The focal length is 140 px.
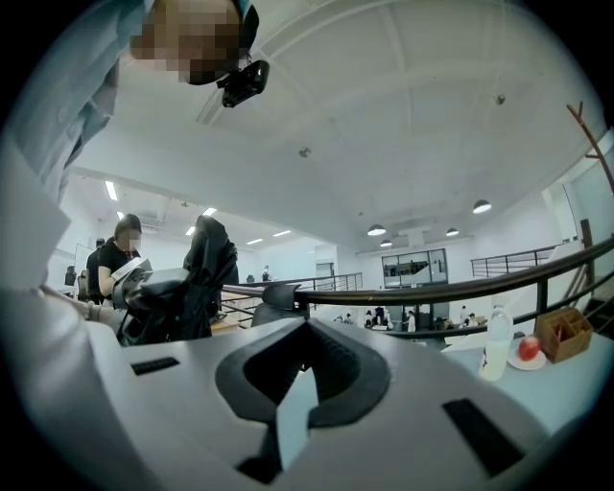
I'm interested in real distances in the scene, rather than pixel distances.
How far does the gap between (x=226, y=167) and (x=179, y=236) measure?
4864 mm

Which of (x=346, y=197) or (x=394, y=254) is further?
(x=394, y=254)

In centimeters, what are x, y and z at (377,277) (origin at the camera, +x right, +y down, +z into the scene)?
(327.5, 150.4, 639.0)

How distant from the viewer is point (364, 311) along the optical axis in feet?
21.710

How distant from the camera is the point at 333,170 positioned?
315.2 cm

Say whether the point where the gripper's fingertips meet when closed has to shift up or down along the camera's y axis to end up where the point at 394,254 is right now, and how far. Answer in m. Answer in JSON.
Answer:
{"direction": "down", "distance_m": 0.357}

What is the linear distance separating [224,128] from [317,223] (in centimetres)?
313.6

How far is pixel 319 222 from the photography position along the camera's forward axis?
4194mm

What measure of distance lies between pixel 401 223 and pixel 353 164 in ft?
12.734

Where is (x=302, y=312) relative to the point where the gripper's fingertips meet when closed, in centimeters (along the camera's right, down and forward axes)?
(-2.3, 29.3, 60.9)

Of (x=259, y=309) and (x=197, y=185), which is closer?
(x=259, y=309)

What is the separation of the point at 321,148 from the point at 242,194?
181.1cm

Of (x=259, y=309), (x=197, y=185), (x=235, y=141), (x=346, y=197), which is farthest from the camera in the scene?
(x=346, y=197)

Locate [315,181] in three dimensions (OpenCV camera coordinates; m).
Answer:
(0.174, -1.641, 3.507)

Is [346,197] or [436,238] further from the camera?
[436,238]

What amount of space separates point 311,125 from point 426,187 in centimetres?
369.2

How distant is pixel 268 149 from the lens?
2522mm

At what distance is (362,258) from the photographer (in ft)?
22.636

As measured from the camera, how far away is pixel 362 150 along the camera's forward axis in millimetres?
2609

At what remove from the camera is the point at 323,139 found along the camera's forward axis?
2.415 m

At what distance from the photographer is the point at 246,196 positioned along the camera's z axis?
2.438 metres

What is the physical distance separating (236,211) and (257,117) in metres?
1.679

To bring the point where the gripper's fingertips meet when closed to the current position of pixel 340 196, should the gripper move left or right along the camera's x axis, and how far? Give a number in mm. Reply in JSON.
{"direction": "right", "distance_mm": 934}

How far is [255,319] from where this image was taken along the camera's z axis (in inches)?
36.50

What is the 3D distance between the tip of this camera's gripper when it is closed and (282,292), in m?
0.779

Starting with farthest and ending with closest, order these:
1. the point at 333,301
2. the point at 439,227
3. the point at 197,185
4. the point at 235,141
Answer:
the point at 439,227, the point at 235,141, the point at 197,185, the point at 333,301

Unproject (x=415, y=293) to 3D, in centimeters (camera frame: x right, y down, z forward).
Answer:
(48.6, 21.7, 54.8)
